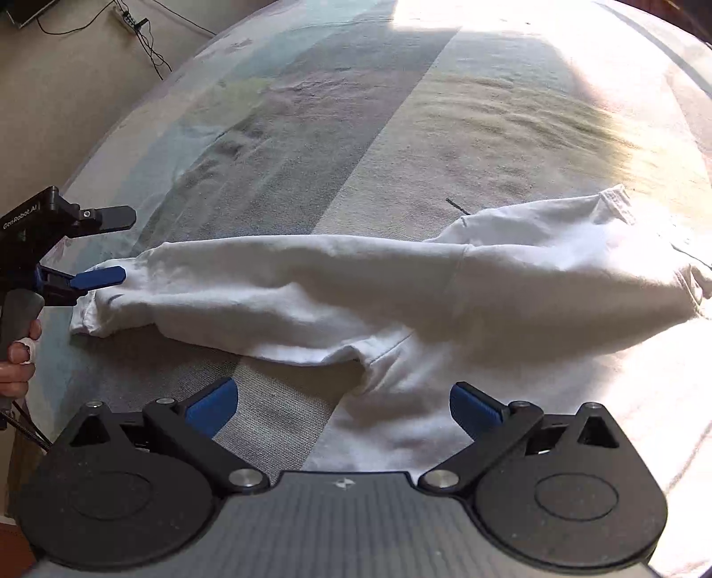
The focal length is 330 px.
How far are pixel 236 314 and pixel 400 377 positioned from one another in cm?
11.8

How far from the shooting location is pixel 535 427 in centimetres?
7.3

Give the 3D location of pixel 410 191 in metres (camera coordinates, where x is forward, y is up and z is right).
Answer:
(0.240, 0.087, 0.051)

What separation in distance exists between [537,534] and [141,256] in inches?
15.14

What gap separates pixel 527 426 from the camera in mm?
72

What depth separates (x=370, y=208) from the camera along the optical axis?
24.3cm

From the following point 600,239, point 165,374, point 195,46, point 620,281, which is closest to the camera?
point 620,281

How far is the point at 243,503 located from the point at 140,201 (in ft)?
1.49

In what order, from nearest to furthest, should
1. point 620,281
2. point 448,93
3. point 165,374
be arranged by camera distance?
point 620,281 < point 165,374 < point 448,93

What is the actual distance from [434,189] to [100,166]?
718 millimetres

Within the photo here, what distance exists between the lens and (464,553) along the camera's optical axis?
3.8 centimetres

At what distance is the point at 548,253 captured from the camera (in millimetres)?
169

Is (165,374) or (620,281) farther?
(165,374)

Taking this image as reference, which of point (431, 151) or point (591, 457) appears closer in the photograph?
point (591, 457)

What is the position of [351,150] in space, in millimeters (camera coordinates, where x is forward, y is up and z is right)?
(280, 140, 7)

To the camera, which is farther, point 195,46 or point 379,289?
point 195,46

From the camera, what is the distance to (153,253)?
1.008 feet

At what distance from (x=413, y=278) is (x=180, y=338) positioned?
0.606 feet

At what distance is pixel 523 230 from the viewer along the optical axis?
0.20m

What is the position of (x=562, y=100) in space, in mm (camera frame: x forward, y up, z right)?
(241, 214, 228)

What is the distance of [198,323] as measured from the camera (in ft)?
0.76

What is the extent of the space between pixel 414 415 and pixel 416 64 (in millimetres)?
394

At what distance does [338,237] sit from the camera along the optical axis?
214 millimetres
